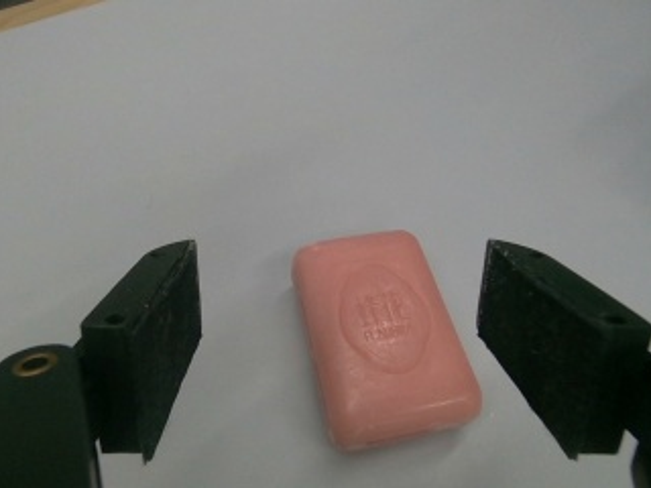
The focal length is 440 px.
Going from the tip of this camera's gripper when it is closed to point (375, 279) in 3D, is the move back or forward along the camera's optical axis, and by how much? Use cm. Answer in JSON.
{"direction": "forward", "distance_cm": 5.7}

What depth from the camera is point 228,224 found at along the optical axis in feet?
0.70

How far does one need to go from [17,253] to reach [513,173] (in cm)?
25.4

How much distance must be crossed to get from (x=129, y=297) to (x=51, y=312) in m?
0.14

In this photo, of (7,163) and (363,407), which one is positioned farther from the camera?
(7,163)

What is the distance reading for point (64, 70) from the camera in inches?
10.54

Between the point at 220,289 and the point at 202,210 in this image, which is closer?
the point at 220,289

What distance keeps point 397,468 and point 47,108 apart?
263mm

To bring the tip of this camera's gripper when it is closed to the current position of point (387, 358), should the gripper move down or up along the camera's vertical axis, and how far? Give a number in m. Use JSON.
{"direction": "down", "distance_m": 0.032}

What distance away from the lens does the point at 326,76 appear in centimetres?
28.3

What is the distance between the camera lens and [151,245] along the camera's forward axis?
0.20m

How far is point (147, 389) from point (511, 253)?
75mm

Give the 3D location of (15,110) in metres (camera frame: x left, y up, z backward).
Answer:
(0.182, 0.078, -0.244)

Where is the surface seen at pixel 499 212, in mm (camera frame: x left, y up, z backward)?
(-88, 16, -231)

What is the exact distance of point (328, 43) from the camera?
0.999 ft

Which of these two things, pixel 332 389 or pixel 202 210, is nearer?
pixel 332 389

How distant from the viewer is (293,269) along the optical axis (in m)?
0.18

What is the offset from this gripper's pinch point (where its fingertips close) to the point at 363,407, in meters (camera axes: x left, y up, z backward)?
(-0.011, -0.046, -0.032)

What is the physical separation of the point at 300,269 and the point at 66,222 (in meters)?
0.12

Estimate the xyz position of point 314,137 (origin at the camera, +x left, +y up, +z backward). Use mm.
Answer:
(7, 61, -251)

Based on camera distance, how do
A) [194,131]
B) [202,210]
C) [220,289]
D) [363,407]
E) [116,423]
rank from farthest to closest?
[194,131]
[202,210]
[220,289]
[363,407]
[116,423]

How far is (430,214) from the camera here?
227 mm

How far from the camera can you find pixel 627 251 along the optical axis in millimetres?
224

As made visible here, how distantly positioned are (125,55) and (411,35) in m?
0.20

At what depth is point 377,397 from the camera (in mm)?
147

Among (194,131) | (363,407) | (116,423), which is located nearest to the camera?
(116,423)

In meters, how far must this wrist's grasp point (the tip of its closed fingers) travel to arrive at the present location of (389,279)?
0.06
